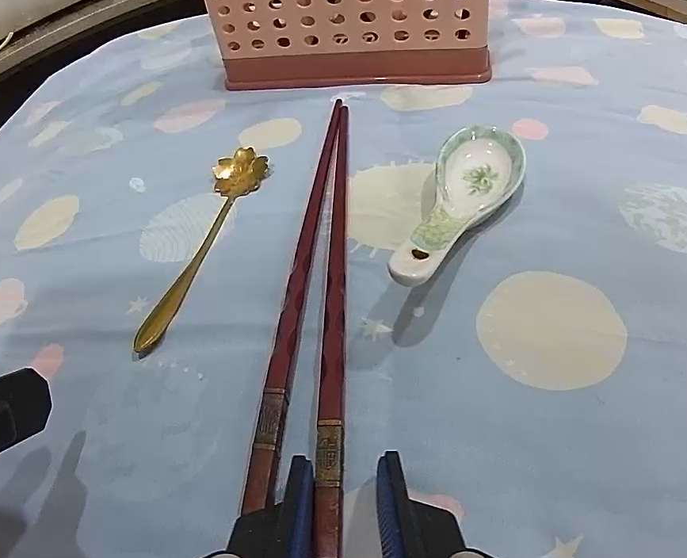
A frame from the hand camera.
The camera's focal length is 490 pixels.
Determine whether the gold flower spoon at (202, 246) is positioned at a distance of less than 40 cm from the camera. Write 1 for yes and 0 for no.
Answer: 1
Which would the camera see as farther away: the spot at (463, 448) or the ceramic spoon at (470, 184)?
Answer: Farther: the ceramic spoon at (470, 184)
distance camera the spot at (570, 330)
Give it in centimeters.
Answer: 14.8 cm or so.
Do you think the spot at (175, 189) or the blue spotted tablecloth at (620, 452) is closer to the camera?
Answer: I'd say the blue spotted tablecloth at (620, 452).
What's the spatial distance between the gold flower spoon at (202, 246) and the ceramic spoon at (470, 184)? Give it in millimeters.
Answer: Around 117 mm, point to point.
